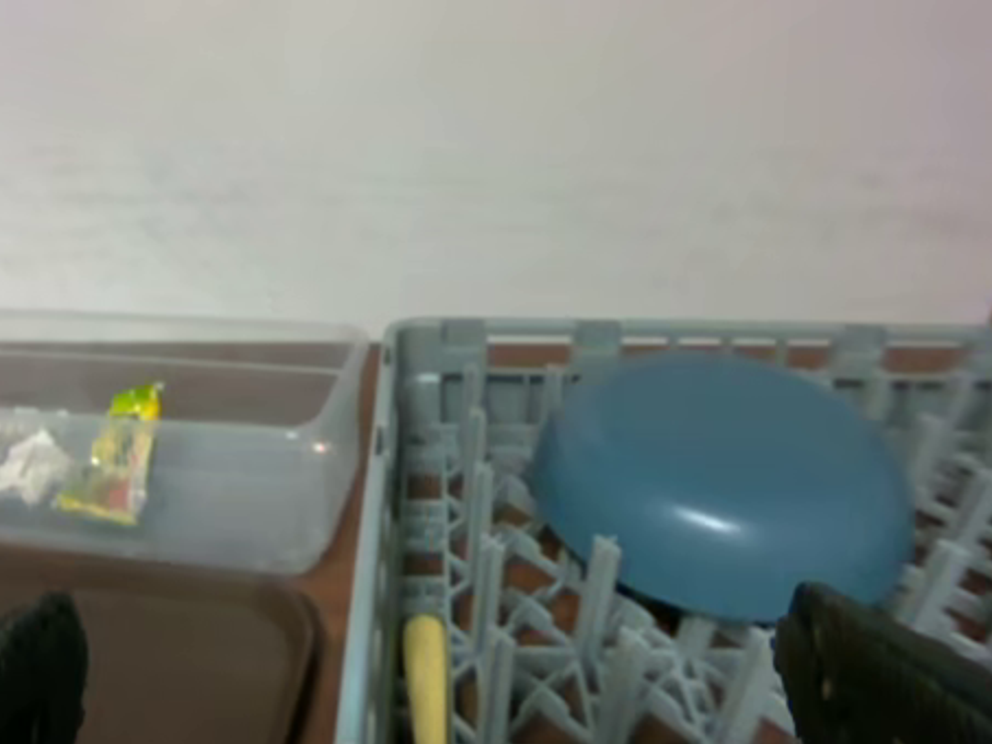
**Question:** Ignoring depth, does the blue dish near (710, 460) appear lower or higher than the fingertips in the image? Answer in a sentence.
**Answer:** In the image, the blue dish near (710, 460) appears higher than the fingertips.

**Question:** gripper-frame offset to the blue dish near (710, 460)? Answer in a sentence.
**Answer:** Move the gripper 144 mm to the right, 107 mm down and 236 mm forward.

